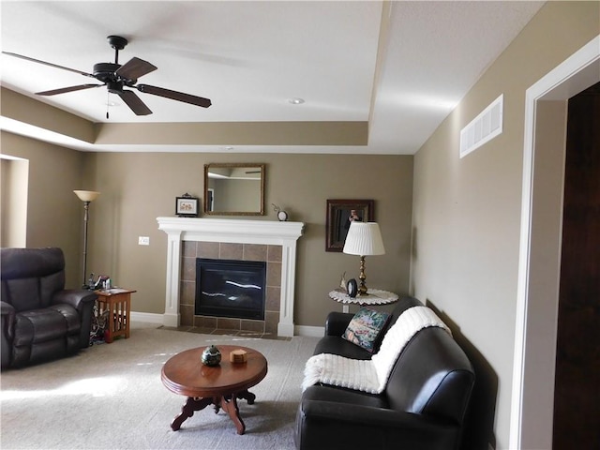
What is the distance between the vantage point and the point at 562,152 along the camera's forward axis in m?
1.30

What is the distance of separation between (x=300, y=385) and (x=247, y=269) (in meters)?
1.89

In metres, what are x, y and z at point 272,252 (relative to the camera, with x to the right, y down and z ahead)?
(-0.36, 0.36, 4.48)

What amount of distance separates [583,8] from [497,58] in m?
0.65

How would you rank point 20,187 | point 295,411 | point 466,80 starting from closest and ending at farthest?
point 466,80 → point 295,411 → point 20,187

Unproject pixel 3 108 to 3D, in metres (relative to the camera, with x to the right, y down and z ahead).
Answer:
(-2.79, -1.10, 3.20)

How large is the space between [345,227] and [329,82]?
6.61 feet

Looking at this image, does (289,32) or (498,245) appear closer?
(498,245)

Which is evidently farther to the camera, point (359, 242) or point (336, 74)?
point (359, 242)

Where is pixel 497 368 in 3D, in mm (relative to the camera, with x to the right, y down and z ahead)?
(925, 675, 1594)

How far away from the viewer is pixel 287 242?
441 centimetres

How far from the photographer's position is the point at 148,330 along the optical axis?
441 centimetres

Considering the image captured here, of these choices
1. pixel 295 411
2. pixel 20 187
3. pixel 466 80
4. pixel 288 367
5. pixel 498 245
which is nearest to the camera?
pixel 498 245

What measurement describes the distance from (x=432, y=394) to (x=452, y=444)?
0.24 meters

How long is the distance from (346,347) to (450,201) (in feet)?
4.76

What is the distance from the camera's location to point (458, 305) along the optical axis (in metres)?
2.23

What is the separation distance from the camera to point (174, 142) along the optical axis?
4.21 meters

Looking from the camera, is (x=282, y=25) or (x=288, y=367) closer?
(x=282, y=25)

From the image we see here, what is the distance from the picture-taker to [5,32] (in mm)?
2207

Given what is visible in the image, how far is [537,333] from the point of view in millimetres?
1324

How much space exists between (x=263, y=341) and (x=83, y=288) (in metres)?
2.28

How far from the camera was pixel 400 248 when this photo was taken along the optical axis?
4.31 meters

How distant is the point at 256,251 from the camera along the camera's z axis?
4.52 m
